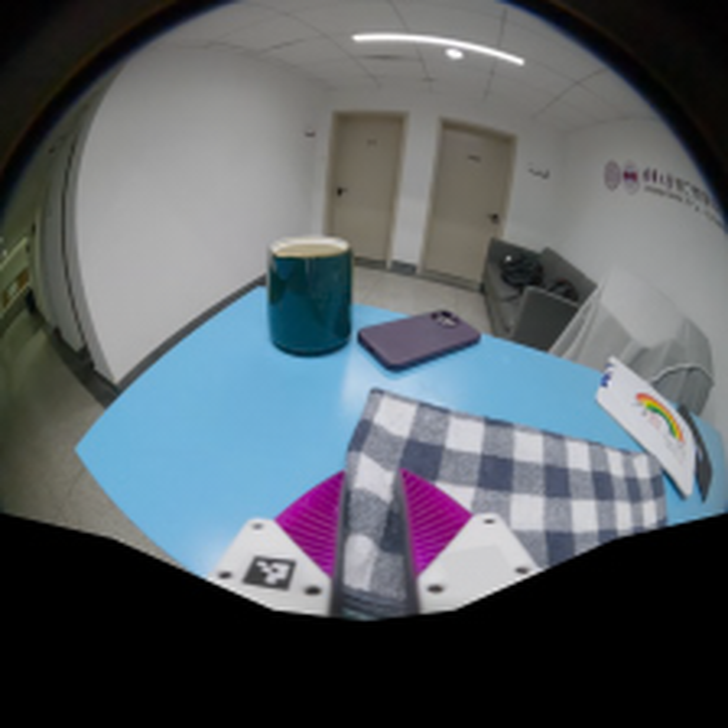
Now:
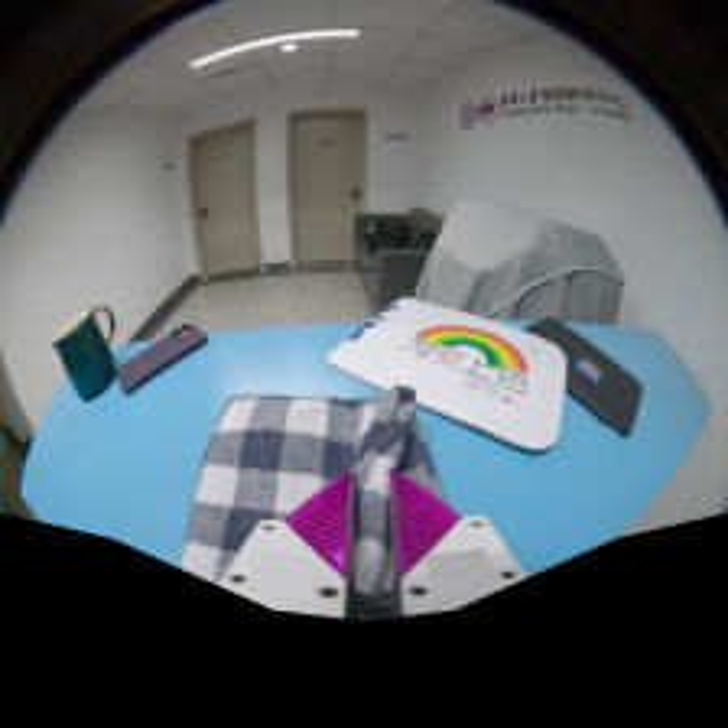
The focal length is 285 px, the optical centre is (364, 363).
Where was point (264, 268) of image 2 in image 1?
[391, 263]
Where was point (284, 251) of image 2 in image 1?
[414, 253]
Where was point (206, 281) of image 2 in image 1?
hidden
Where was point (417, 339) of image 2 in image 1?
[637, 400]
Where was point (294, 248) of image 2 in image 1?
[424, 253]
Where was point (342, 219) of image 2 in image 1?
[476, 239]
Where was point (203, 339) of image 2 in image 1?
[477, 337]
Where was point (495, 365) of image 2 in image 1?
[674, 436]
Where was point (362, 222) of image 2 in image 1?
[499, 249]
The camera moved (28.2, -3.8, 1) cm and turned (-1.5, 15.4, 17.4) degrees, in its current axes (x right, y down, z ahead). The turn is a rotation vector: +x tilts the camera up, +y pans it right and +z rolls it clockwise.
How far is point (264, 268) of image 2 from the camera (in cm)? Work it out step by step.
Same point in image 1: (391, 263)
Lens distortion: too large to triangulate
Depth by eye ≈ 328.4 cm
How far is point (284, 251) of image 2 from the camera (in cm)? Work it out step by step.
Same point in image 1: (414, 253)
Lens distortion: too large to triangulate
Depth by eye ≈ 326.0 cm
